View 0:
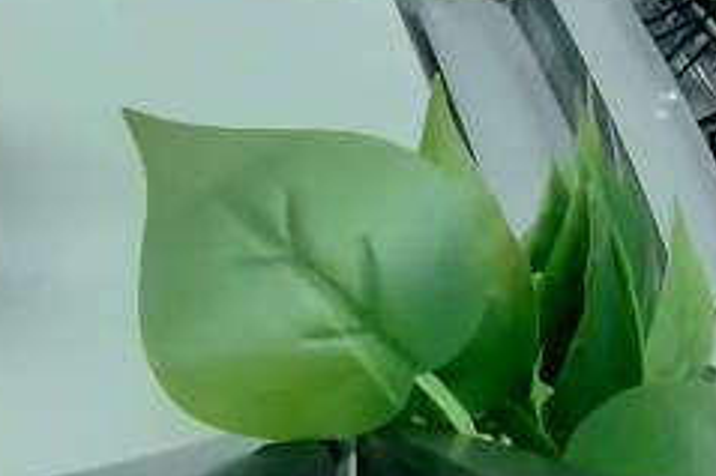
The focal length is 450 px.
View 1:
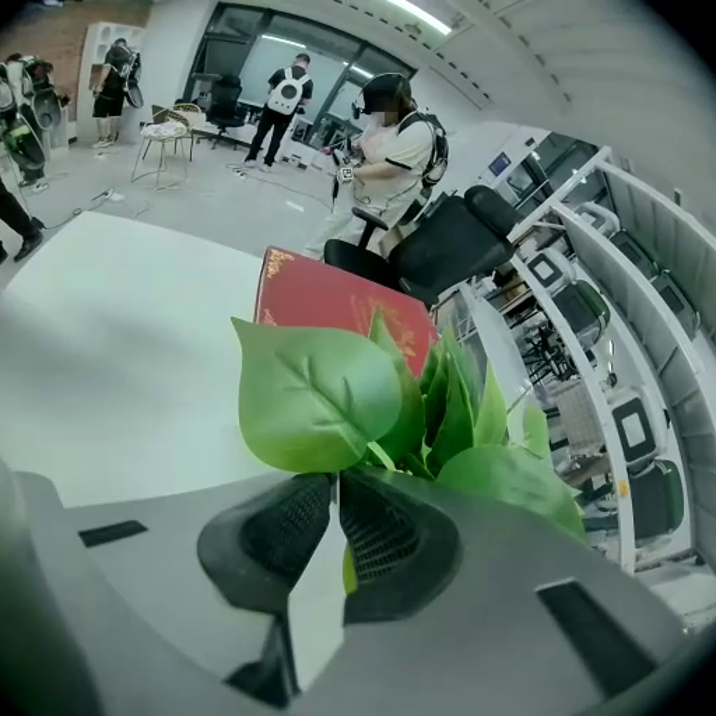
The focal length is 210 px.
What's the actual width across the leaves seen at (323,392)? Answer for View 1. Edge to edge, the leaves seen at (323,392) spans 78 millimetres.
